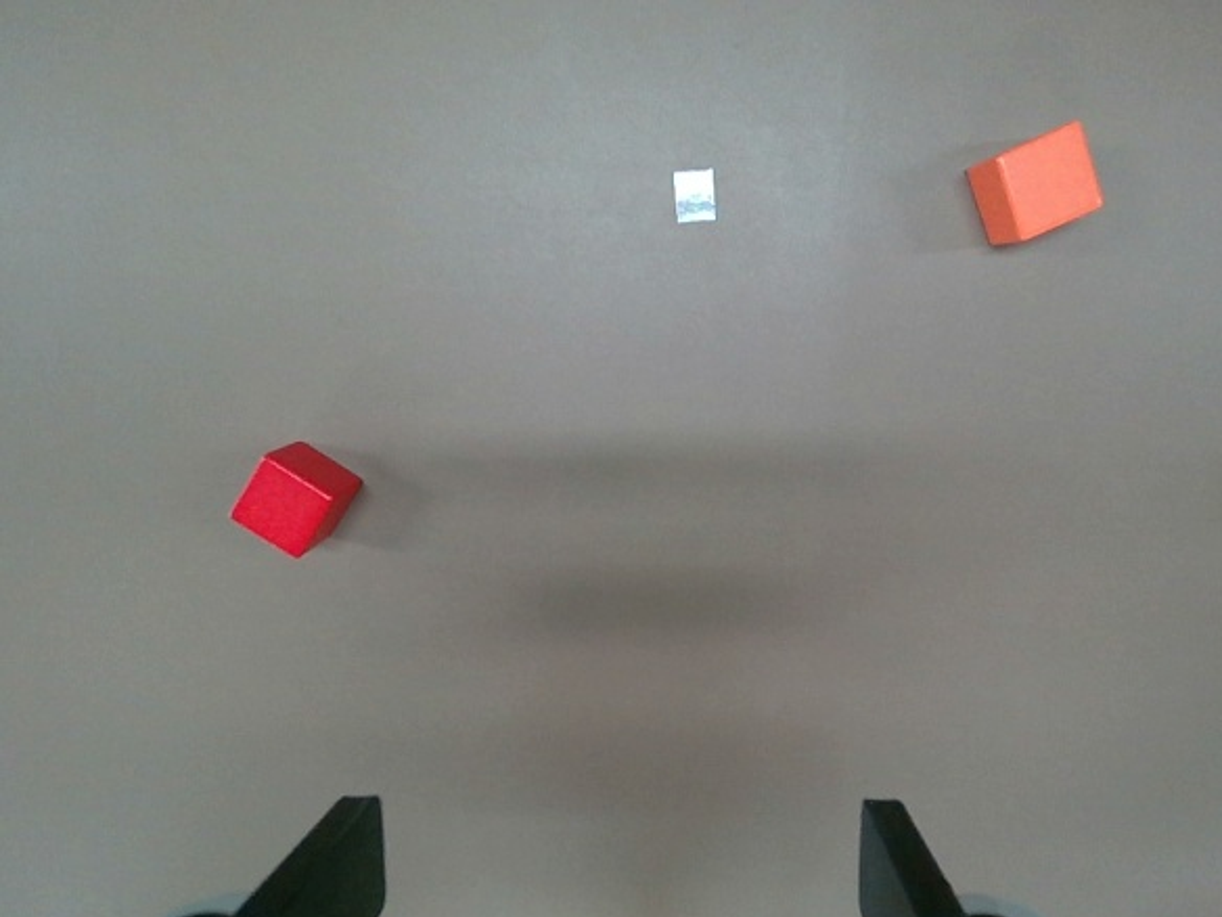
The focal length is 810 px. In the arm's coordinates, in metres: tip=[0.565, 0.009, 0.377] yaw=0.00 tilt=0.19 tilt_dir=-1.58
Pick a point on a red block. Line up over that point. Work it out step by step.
Red block: at (300, 493)
Going straight down, the gripper lands at: (660, 444)
Error right in the image ≈ -0.218 m
Error up in the image ≈ -0.015 m
Image right, in the arm's axes = (cos(yaw), sin(yaw)) = (cos(0.00), sin(0.00)) = (1.000, 0.000)
Image up, in the arm's axes = (-sin(yaw), cos(yaw)) = (0.000, 1.000)
Move = error right × image right + error up × image up = -0.218 × (1.000, 0.000) + (-0.015) × (0.000, 1.000) = (-0.218, -0.015) m
New position = tip + move = (0.565, 0.009) + (-0.218, -0.015) = (0.347, -0.006) m
Distance to move = √((-0.218)² + (-0.015)²) = 0.219 m
Lined up already (within 0.02 m)? 0.219 ≥ 0.02, so no
